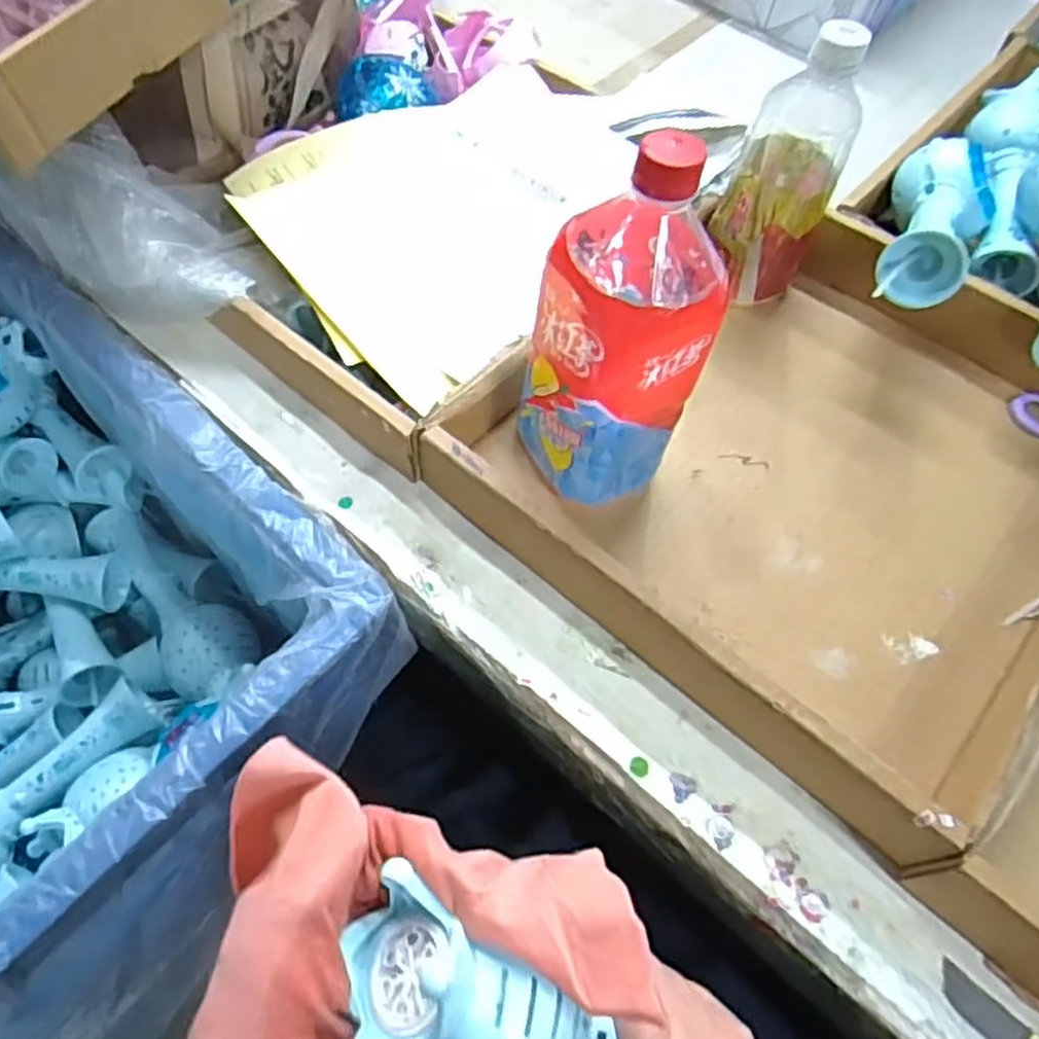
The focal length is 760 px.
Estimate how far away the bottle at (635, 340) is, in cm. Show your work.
Opposite edges: (689, 132), (566, 501)
Real size ~ 21.5 cm
Apparent size = sqrt((689 - 566)**2 + (501 - 132)**2) = 389 px
Depth = focal length * real size / apparent size = 760 * 21.5 / 389 = 42.0 cm
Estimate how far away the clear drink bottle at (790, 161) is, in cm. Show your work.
Opposite edges: (851, 19), (731, 300)
Real size ~ 21.6 cm
Apparent size = sqrt((851 - 731)**2 + (300 - 19)**2) = 306 px
Depth = focal length * real size / apparent size = 760 * 21.6 / 306 = 53.6 cm
